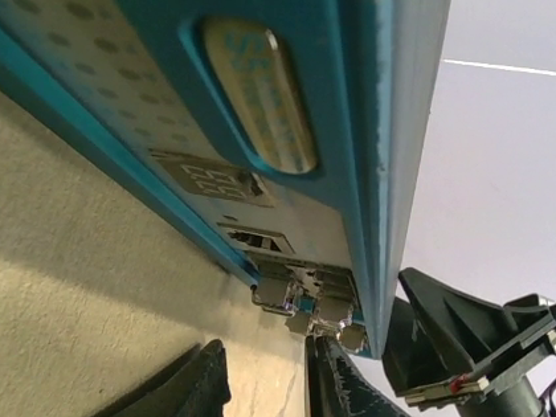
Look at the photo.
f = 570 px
**how far away is pixel (78, 4) from the camera in this shot
(in cm)**
4.9

**Which one is closer up, pixel (131, 281) or pixel (258, 315)?**
pixel (131, 281)

**In terms of distance from the camera, does pixel (528, 283) exceed pixel (256, 170)? (yes/no)**
Yes

